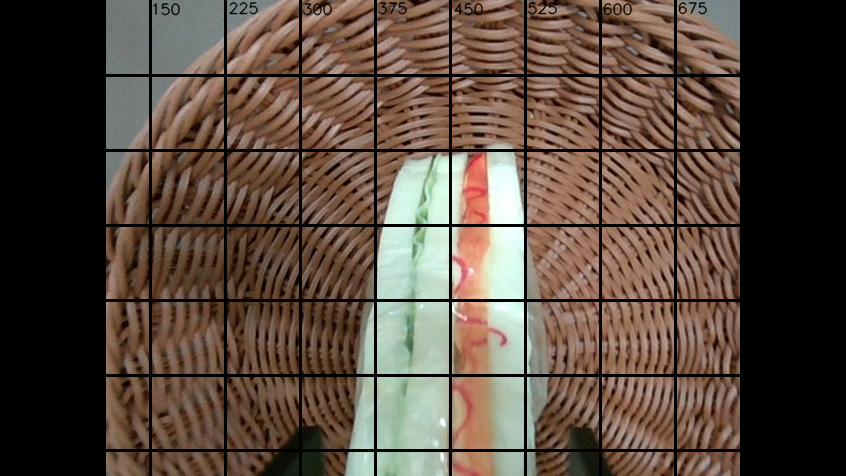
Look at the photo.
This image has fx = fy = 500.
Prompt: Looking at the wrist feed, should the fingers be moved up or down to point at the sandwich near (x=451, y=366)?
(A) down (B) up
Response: B

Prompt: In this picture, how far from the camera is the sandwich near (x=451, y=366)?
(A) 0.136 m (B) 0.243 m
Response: A

